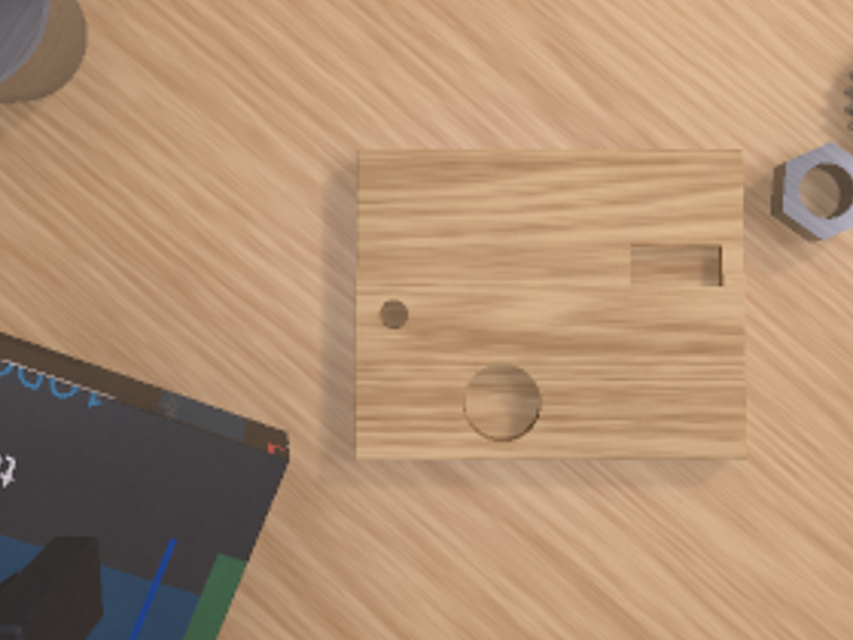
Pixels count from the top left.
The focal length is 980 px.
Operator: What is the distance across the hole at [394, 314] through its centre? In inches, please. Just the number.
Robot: 0.3
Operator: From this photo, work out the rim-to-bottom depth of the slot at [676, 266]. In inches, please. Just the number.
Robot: 0.2
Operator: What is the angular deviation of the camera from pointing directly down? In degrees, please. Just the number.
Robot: 5
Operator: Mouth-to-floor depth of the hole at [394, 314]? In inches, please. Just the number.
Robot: 0.3
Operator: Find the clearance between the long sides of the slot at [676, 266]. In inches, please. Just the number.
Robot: 0.5
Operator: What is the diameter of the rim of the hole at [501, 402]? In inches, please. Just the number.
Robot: 0.9
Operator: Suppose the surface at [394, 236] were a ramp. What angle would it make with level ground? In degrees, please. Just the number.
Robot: 0
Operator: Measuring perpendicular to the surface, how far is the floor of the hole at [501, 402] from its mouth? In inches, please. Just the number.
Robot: 0.4
